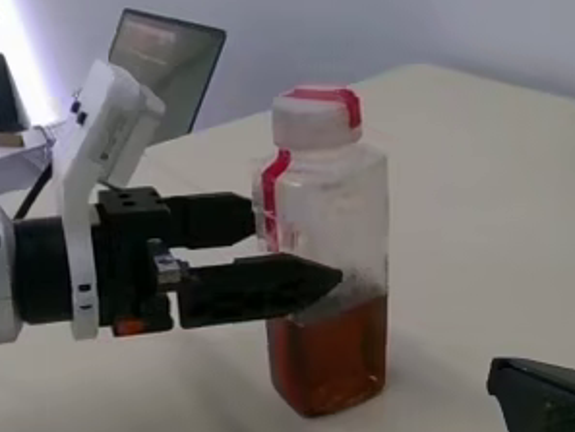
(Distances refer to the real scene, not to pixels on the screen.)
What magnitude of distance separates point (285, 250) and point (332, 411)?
9.5cm

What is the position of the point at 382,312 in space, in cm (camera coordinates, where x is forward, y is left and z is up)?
(37.9, -4.5, -4.8)

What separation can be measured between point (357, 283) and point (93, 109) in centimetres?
14.3

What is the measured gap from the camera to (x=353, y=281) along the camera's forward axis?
35.7 cm

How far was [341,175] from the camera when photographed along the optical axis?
337mm

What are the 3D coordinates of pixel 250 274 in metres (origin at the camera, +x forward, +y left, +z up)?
(0.327, 0.016, -0.025)

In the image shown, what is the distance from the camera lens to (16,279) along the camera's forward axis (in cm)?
30.9

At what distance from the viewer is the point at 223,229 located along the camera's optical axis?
14.61 inches

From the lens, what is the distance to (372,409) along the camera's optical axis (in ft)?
1.281

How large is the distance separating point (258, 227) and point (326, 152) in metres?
0.048

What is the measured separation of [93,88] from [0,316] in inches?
4.05

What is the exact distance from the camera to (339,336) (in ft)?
1.203

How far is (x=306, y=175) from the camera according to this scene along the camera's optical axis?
336mm

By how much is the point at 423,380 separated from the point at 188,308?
15.1 cm

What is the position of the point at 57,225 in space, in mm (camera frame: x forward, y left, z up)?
(320, 99, -4)

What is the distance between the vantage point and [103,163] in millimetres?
307

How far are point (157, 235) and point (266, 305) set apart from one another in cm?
5.7

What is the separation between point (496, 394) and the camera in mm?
107
